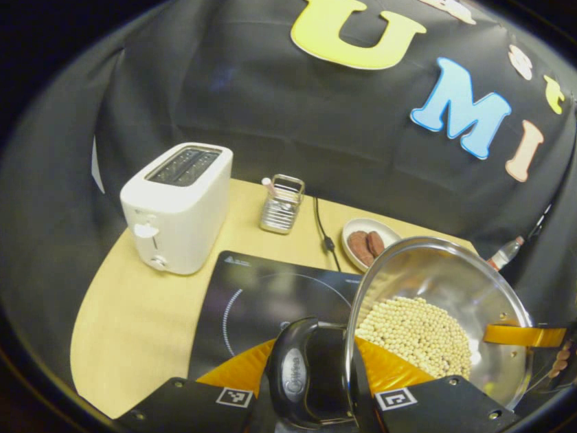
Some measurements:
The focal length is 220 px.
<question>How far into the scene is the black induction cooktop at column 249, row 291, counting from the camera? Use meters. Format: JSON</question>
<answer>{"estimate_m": 0.328}</answer>
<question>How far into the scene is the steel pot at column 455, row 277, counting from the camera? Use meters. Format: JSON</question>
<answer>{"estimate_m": 0.213}</answer>
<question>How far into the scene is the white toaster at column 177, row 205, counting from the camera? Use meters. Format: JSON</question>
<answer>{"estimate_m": 0.269}</answer>
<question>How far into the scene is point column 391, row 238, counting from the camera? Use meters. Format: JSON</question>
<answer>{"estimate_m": 0.595}</answer>
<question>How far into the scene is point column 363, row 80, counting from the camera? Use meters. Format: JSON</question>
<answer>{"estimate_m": 0.461}</answer>
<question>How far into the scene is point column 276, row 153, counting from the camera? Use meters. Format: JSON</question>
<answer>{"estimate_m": 0.625}</answer>
